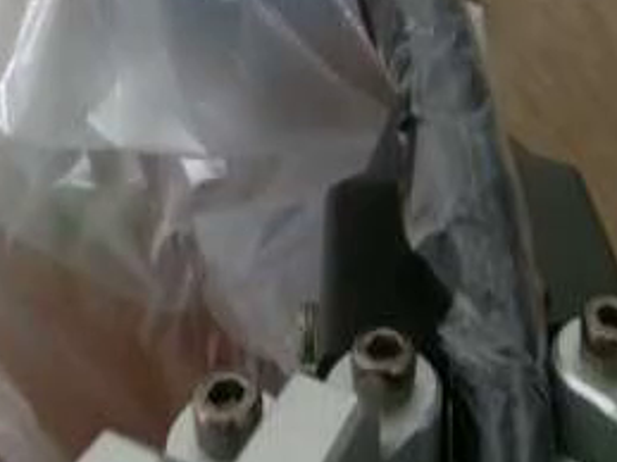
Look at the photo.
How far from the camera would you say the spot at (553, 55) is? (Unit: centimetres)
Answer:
40.3
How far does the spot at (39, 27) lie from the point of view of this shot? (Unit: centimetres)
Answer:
17.9
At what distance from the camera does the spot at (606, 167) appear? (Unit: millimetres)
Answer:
374
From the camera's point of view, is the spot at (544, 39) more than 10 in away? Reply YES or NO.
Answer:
YES
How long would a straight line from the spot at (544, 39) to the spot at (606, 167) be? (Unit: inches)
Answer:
2.6
